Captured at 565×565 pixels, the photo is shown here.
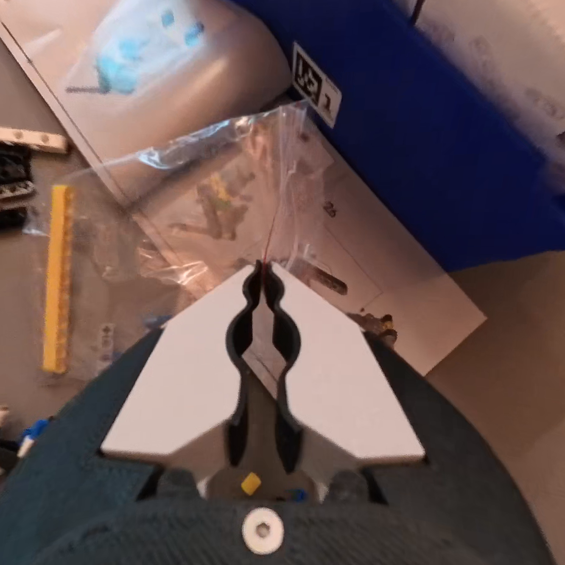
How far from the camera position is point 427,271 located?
0.692 feet

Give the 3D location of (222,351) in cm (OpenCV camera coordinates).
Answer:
(-1.6, 1.8, 8.6)

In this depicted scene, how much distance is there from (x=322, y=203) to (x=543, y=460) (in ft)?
0.63

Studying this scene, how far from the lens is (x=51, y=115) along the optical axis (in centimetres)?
21.5

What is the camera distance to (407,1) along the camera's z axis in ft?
0.40

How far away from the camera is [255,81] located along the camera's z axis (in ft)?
0.66

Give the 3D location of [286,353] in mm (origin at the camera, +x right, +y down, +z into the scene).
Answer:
(1, 23, 110)

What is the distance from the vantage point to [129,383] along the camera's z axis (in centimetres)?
7.6

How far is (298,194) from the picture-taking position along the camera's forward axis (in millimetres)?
212

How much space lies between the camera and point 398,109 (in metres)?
0.15

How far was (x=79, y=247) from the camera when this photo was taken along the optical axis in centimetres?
19.9

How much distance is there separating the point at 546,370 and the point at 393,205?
132 mm

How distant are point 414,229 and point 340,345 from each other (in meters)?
0.14

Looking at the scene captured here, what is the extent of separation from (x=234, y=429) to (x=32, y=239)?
19.8 centimetres

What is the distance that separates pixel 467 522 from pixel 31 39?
1.040 feet

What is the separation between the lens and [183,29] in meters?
0.21

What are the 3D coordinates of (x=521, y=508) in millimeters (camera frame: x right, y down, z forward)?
(39, 38, 57)
